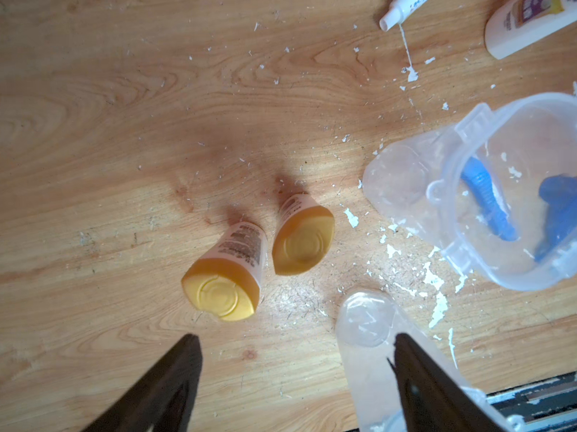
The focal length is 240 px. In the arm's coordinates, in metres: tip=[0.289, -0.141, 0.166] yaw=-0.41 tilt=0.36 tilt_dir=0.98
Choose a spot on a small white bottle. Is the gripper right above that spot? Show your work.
Small white bottle: at (524, 20)
Where the gripper would land: (289, 276)
Error right in the image ≈ 0.191 m
Error up in the image ≈ 0.179 m
Image right, in the arm's axes = (cos(yaw), sin(yaw)) = (cos(-0.41), sin(-0.41)) = (0.917, -0.399)
Image up, in the arm's axes = (-sin(yaw), cos(yaw)) = (0.399, 0.917)
Move = error right × image right + error up × image up = 0.191 × (0.917, -0.399) + 0.179 × (0.399, 0.917) = (0.247, 0.088) m
New position = tip + move = (0.289, -0.141) + (0.247, 0.088) = (0.536, -0.053) m
Distance to move = √(0.247² + 0.088²) = 0.262 m
Lined up (within 0.02 m)? 0.262 ≥ 0.02, so no
